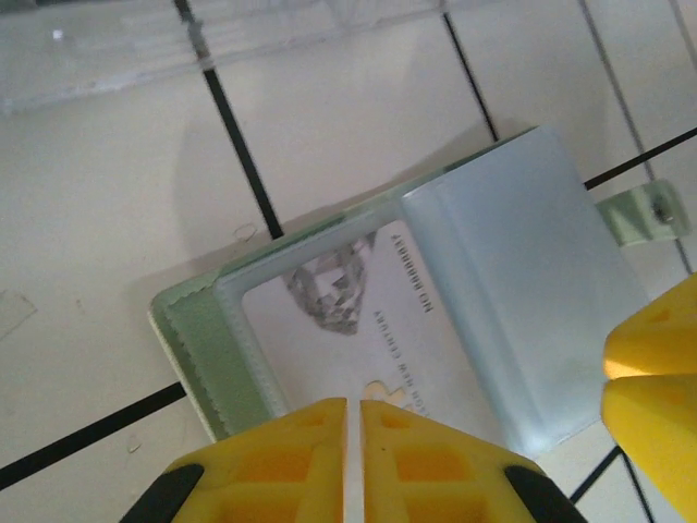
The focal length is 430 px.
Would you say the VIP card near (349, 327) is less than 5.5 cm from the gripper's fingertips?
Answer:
yep
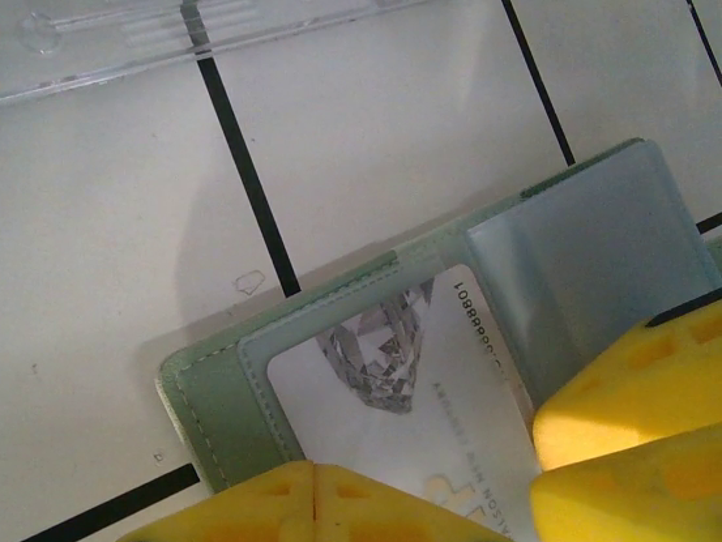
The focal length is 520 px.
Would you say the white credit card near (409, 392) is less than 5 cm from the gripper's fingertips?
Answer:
yep
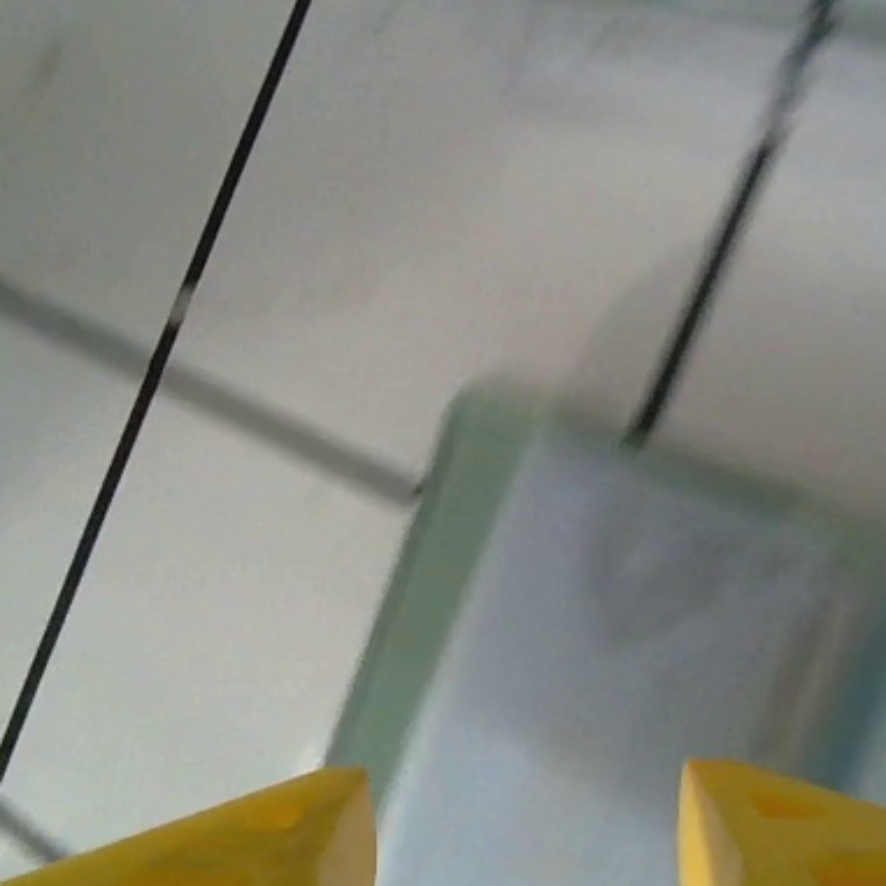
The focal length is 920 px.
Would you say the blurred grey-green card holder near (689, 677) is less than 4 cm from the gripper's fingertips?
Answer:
nope
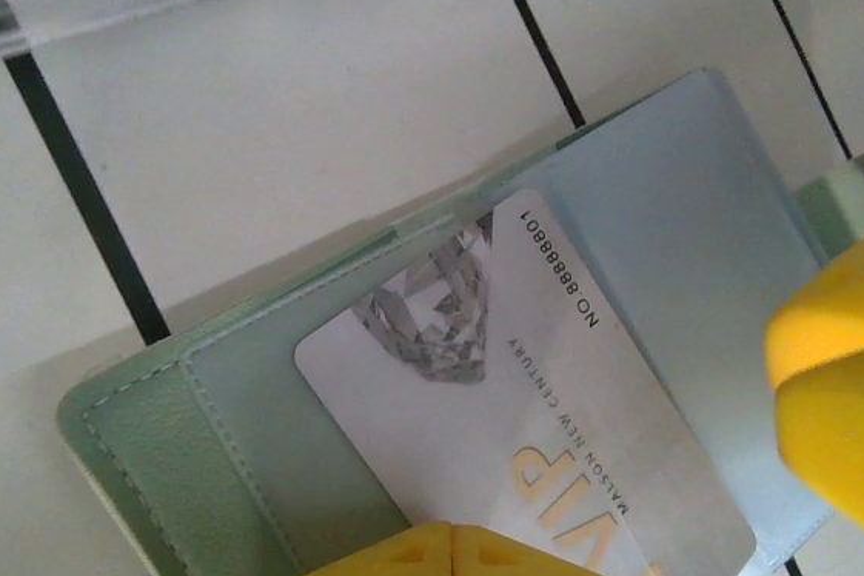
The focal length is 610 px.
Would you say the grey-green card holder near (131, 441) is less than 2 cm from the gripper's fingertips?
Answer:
nope
